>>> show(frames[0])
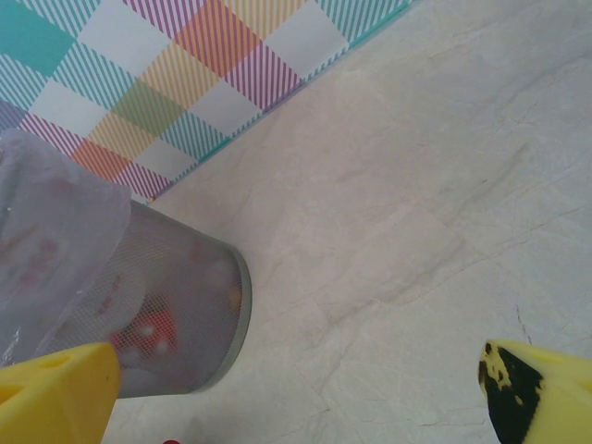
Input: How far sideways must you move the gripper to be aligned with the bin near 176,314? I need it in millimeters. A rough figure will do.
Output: 126 mm to the left
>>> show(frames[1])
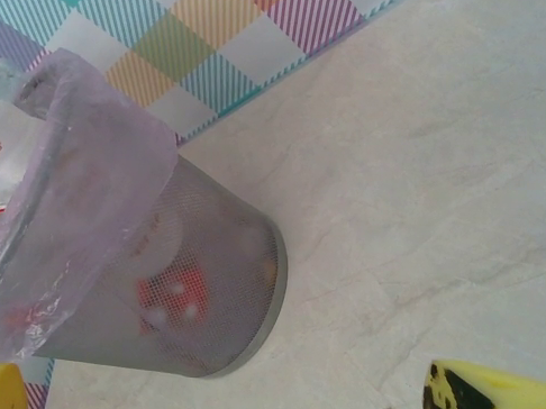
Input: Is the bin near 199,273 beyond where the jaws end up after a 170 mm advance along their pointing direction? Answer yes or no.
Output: Yes
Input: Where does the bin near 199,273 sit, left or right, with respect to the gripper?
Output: Left
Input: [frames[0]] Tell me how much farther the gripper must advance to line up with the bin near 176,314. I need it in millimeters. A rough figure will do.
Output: 235 mm
